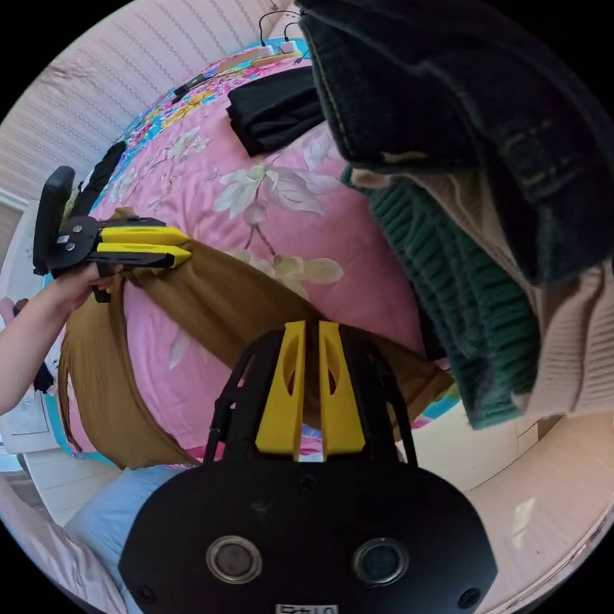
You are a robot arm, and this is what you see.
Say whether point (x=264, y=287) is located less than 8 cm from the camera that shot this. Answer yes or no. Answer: No
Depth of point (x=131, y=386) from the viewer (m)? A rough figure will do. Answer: 0.22
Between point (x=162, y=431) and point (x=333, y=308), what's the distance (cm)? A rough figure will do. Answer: 29
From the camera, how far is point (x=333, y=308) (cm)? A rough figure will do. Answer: 17
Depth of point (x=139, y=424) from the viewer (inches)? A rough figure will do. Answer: 8
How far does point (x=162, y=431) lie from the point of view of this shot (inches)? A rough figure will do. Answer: 8
